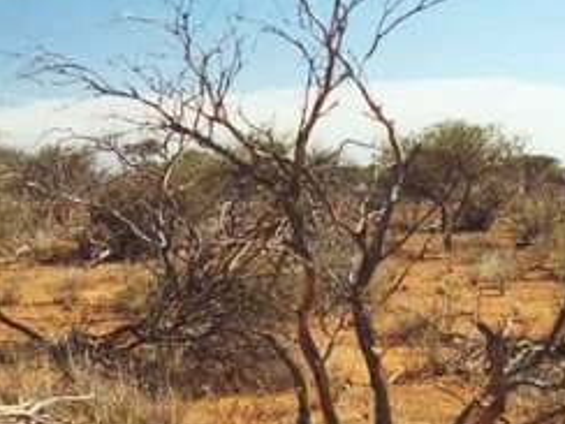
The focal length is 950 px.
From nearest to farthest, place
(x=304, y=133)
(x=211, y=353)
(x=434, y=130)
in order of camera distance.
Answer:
1. (x=304, y=133)
2. (x=211, y=353)
3. (x=434, y=130)

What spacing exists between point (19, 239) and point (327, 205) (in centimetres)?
1536

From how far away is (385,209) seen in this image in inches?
160

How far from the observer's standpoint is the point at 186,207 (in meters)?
17.2

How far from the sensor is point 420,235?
27453 mm

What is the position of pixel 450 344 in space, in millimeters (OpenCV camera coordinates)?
(2032, 1633, 12015)

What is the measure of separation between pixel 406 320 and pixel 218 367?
11.5 feet

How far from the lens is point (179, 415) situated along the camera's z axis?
29.6 ft

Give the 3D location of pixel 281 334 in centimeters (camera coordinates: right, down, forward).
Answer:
(-2, 147, 1138)

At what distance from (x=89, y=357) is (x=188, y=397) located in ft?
4.21

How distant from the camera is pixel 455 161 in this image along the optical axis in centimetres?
2516

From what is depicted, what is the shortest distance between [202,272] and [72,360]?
195cm

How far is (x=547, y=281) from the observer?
19.0m

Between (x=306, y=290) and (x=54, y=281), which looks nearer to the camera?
(x=306, y=290)

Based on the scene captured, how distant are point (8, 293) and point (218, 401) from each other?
24.4 feet

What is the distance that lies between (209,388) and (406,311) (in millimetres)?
4510

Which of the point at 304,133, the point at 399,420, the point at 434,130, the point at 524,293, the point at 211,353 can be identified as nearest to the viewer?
the point at 304,133

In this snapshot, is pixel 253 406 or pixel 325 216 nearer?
pixel 325 216

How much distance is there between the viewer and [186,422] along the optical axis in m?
8.45

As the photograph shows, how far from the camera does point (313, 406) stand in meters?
9.38

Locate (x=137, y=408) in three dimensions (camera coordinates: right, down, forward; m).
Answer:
(-1.32, 1.80, 8.51)

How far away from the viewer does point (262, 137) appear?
14.0 feet

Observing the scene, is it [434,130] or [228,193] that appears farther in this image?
[434,130]
